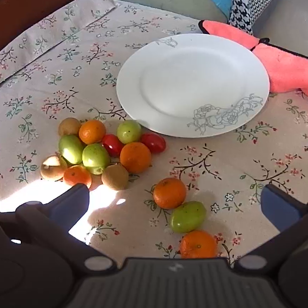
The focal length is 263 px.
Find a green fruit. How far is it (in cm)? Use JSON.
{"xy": [188, 217], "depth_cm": 22.4}
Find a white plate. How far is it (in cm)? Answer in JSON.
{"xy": [192, 84], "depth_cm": 35.6}
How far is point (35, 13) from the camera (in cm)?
42.2
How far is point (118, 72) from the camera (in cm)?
38.4
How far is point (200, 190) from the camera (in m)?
0.266
